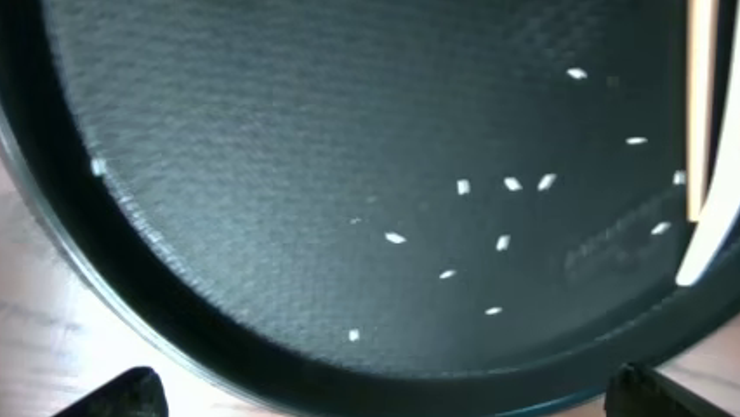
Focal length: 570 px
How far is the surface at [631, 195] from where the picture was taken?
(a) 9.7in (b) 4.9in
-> a
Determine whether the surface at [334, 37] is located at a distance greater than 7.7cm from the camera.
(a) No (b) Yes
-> b
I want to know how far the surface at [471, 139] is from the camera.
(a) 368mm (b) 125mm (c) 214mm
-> c
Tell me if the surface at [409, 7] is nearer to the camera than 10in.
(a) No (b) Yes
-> b
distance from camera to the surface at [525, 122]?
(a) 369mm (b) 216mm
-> b
